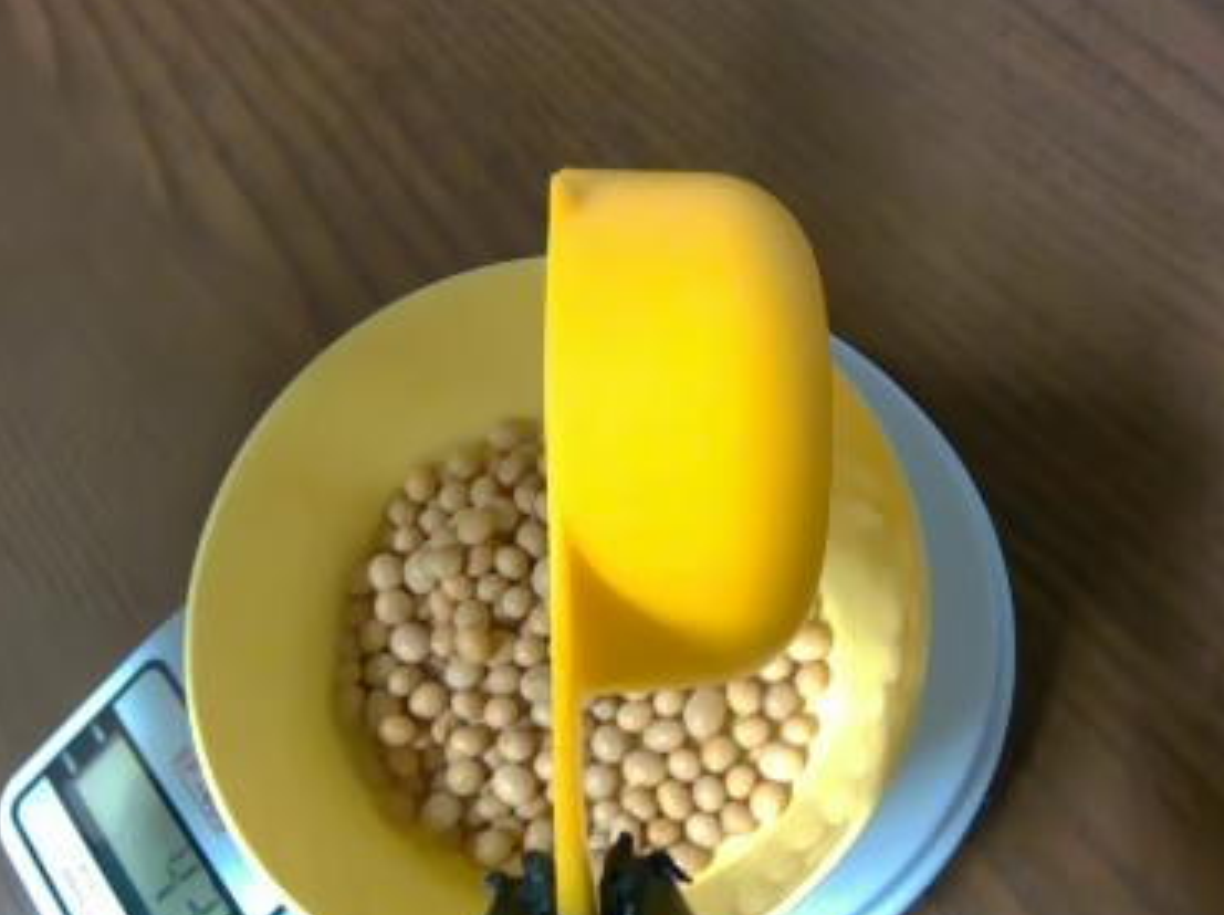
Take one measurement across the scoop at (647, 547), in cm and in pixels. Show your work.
True span ~ 2.7 cm
Opposite edges: (552, 547), (824, 547)
Span in pixels = 824 - 552 = 272 px
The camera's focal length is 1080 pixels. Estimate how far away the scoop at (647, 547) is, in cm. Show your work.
Distance = focal length * true span / span in pixels = 1080 * 2.7 / 272 = 10.7 cm
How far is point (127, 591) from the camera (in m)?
0.28
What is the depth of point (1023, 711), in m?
0.22
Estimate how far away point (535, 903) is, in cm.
9.4
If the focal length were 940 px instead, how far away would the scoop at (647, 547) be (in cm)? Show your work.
Distance = focal length * true span / span in pixels = 940 * 2.7 / 272 = 9.3 cm
